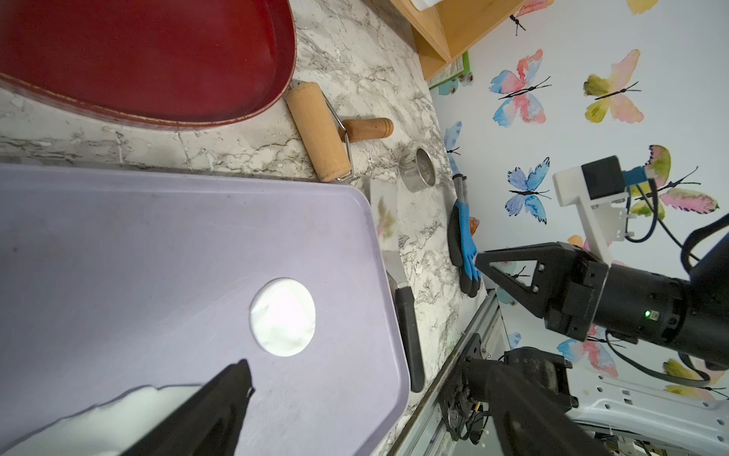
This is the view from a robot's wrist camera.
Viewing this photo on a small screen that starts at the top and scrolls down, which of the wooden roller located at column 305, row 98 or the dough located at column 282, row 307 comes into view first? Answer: The wooden roller.
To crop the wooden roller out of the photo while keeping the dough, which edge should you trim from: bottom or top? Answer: Top.
